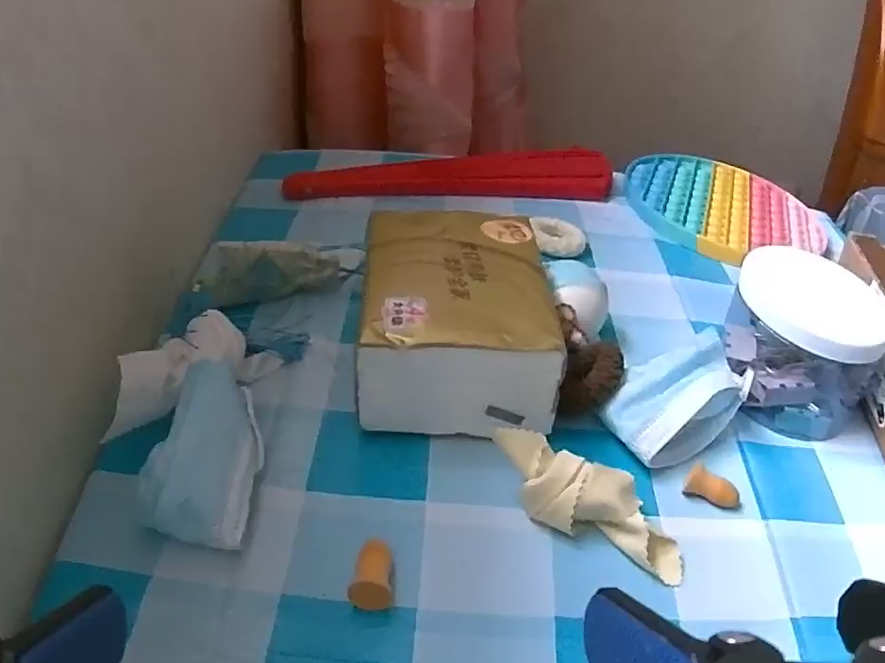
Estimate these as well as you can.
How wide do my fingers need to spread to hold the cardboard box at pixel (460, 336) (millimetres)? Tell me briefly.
The breadth of the cardboard box at pixel (460, 336) is about 93 mm.
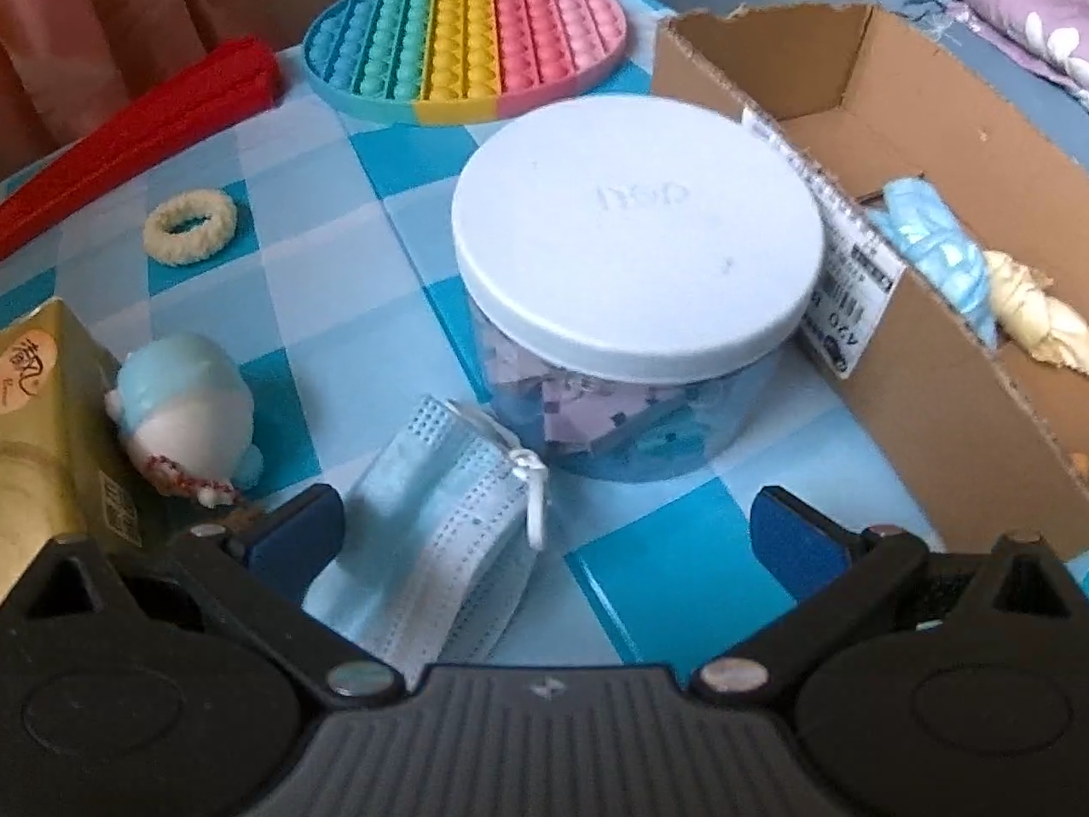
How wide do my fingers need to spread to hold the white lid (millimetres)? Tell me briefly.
The breadth of the white lid is about 94 mm.
